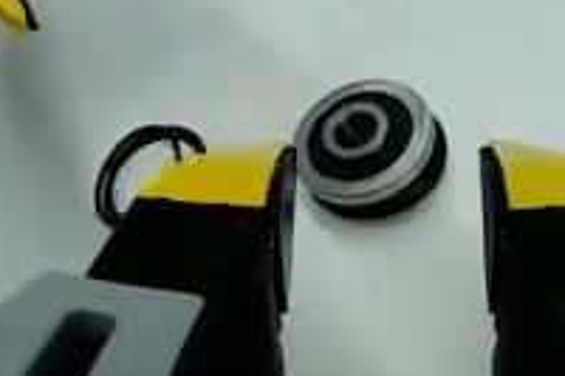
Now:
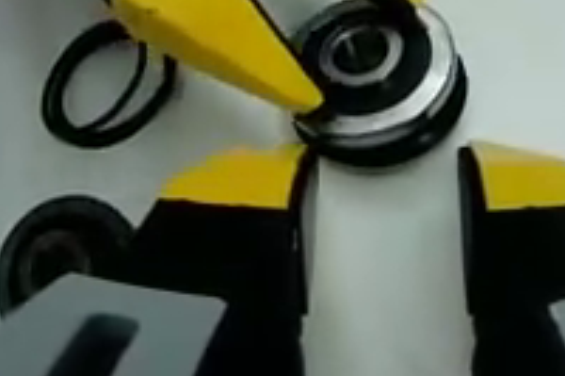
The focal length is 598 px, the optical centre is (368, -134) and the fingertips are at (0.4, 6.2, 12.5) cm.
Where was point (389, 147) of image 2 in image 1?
[386, 202]
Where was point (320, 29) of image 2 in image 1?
[322, 115]
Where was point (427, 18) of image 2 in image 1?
[404, 96]
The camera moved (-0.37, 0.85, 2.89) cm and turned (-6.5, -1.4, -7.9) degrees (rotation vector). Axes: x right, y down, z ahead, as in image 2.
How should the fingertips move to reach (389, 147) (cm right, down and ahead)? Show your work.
Same point in image 1: (386, 202)
Lens distortion: too large to triangulate
Estimated depth ≈ 11.8 cm
Right of the camera ≈ 0.4 cm
Down from the camera ≈ 6.0 cm
Offset = (right, down, depth) - fingertips = (0.4, 6.0, 11.8) - (0.4, 6.2, 12.5) = (0.0, -0.2, -0.7) cm
Between the fingers? yes
